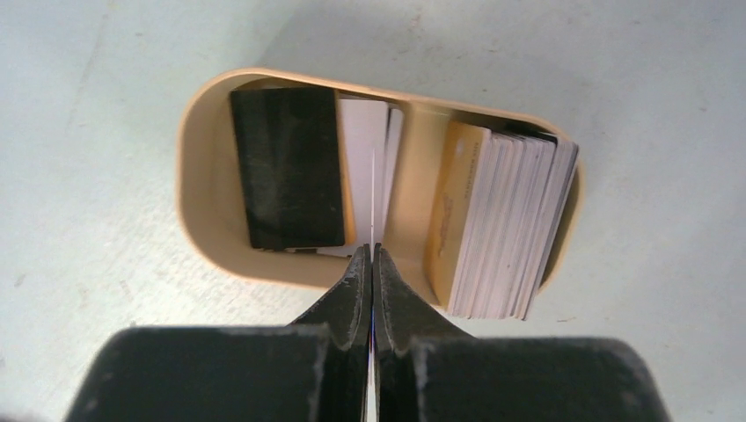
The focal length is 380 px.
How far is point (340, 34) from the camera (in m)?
0.193
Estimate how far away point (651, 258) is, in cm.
23.2
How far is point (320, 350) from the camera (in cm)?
3.2
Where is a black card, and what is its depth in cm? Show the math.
Location: (283, 116)
Edges: (282, 89), (293, 247)
Apparent size = √((293 - 282)² + (247 - 89)²) = 158 px
Real size ≈ 8.4 cm
Distance = focal length · real size / apparent size = 380 · 8.4 / 158 = 20.2 cm
